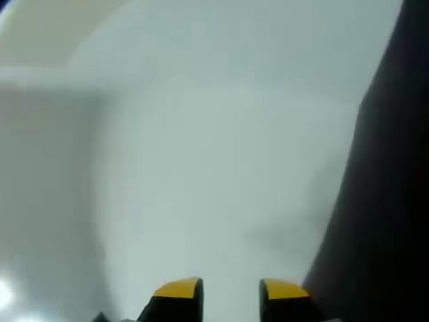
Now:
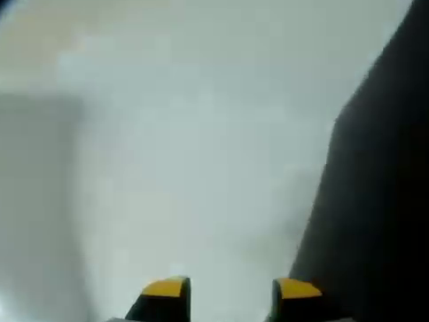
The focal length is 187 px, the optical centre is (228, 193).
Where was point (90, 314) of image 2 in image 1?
[107, 308]
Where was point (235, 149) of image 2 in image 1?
[257, 140]
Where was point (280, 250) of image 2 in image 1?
[303, 245]
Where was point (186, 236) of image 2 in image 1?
[206, 230]
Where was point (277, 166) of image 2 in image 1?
[300, 156]
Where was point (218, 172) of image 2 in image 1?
[240, 164]
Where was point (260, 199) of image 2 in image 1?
[283, 191]
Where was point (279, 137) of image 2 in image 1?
[301, 127]
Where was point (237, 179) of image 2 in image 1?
[260, 171]
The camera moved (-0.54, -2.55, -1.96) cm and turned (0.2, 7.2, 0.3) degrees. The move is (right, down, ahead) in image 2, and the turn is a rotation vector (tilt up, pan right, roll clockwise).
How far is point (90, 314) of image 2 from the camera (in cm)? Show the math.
Same point in image 1: (107, 308)
Lens distortion: too large to triangulate
Estimated depth ≈ 118.7 cm
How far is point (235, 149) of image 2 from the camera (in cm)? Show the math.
Same point in image 1: (257, 140)
Lens distortion: small
Corrected for the turn = (257, 140) rotated by (-0.2, -7.2, -0.3) degrees = (233, 141)
Shift in y = 141 − 149 = -8 px, too small to triangulate
Estimated depth ≈ 64.6 cm
